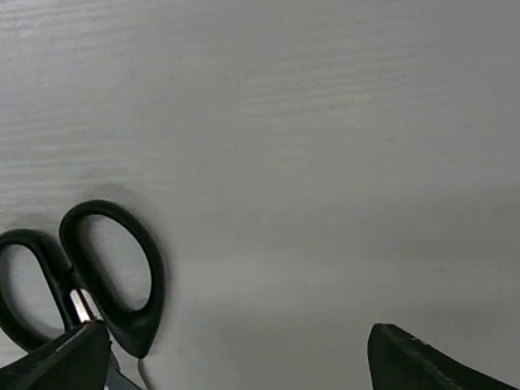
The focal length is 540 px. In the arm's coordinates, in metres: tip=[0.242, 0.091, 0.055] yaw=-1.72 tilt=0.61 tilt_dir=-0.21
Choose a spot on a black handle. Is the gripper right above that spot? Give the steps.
Black handle: at (133, 329)
Where the gripper would land: (232, 279)
Error right in the image ≈ -0.036 m
Error up in the image ≈ -0.017 m
Image right, in the arm's axes = (cos(yaw), sin(yaw)) = (cos(-1.72), sin(-1.72)) = (-0.149, -0.989)
Image up, in the arm's axes = (-sin(yaw), cos(yaw)) = (0.989, -0.149)
Move = error right · image right + error up · image up = -0.036 · (-0.149, -0.989) + (-0.017) · (0.989, -0.149) = (-0.011, 0.038) m
Goal = tip + move = (0.242, 0.091) + (-0.011, 0.038) = (0.231, 0.129) m
Distance to move = √((-0.011)² + 0.038²) = 0.040 m
Lined up (within 0.02 m)? 0.040 ≥ 0.02, so no
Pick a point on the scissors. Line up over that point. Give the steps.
Scissors: at (78, 278)
Where the gripper would land: (232, 279)
Error right in the image ≈ -0.054 m
Error up in the image ≈ 0.003 m
Image right, in the arm's axes = (cos(yaw), sin(yaw)) = (cos(-1.72), sin(-1.72)) = (-0.149, -0.989)
Image up, in the arm's axes = (-sin(yaw), cos(yaw)) = (0.989, -0.149)
Move = error right · image right + error up · image up = -0.054 · (-0.149, -0.989) + 0.003 · (0.989, -0.149) = (0.011, 0.053) m
Goal = tip + move = (0.242, 0.091) + (0.011, 0.053) = (0.253, 0.144) m
Distance to move = √(0.011² + 0.053²) = 0.054 m
Lined up to begin with (within 0.02 m)? 0.054 ≥ 0.02, so no
